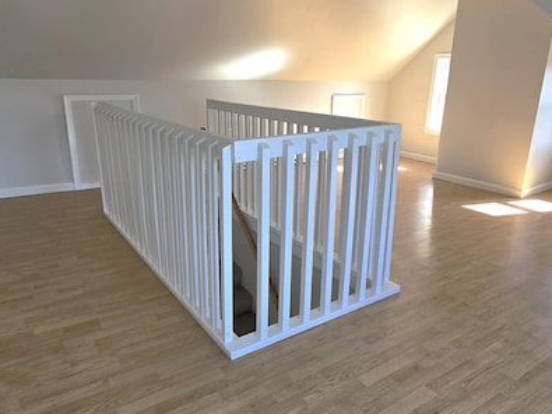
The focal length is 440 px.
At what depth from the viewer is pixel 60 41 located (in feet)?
13.0

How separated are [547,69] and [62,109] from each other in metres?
4.98

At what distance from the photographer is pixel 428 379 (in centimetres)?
191

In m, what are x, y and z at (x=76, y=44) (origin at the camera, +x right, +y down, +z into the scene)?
(-1.84, -1.50, 4.05)

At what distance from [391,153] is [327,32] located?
3290 millimetres

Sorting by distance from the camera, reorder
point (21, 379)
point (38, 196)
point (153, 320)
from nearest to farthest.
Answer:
point (21, 379) < point (153, 320) < point (38, 196)

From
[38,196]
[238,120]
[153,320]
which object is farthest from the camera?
[38,196]

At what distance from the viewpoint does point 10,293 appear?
2.59 m

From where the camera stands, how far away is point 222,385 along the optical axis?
6.10 ft

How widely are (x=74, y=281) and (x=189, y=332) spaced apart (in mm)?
972

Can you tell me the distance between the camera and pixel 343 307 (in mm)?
2409

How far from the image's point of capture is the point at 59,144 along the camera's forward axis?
468 centimetres

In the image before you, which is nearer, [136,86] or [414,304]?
[414,304]

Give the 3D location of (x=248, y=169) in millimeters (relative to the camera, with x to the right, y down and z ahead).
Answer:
(-230, -307, 3621)

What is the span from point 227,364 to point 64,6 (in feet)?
10.4

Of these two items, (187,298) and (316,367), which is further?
(187,298)

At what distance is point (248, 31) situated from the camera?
4607 mm

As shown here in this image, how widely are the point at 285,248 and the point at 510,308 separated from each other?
141cm

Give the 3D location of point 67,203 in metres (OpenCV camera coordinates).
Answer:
(-2.05, -0.03, 4.34)

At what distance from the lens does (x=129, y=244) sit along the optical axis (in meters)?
3.31

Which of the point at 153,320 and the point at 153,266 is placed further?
the point at 153,266

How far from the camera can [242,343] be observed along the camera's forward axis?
6.84ft

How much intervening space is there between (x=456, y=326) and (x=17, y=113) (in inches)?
174
